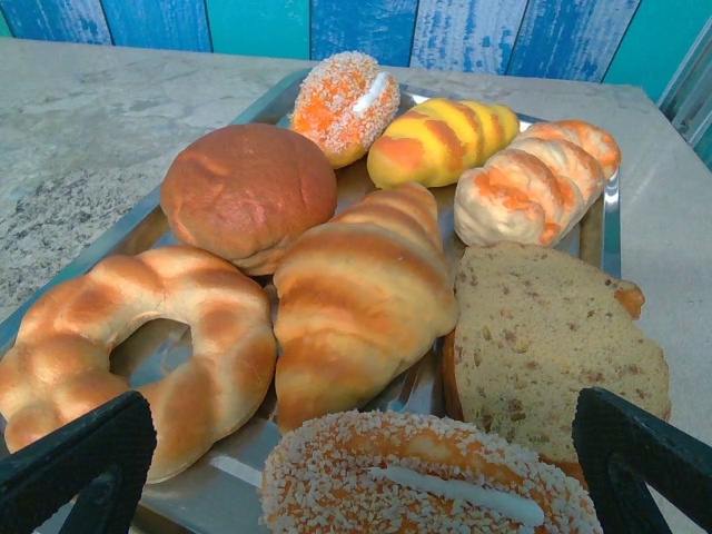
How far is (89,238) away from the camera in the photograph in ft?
0.79

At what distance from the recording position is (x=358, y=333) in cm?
16.5

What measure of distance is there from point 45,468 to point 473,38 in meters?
0.44

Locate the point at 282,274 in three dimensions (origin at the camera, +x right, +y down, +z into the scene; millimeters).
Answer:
(-32, 4, 190)

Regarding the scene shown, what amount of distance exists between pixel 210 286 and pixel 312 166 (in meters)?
0.08

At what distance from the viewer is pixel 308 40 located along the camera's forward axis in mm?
406

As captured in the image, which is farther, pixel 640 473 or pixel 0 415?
pixel 0 415

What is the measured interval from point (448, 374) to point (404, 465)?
0.07 meters

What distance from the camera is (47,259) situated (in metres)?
0.23

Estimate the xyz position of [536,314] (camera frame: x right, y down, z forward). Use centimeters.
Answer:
(7.8, 2.2, 18.8)

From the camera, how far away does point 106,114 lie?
324 mm

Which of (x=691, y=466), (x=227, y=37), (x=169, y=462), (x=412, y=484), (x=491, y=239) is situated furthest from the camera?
(x=227, y=37)

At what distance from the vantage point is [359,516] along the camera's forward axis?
0.11 metres

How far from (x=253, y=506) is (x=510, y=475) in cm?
9.4

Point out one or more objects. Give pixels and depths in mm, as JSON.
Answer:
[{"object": "tray", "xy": [217, 473], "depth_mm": 163}]

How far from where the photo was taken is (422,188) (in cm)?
24.6

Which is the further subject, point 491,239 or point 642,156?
point 642,156

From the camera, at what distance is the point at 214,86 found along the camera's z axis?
36.1 cm
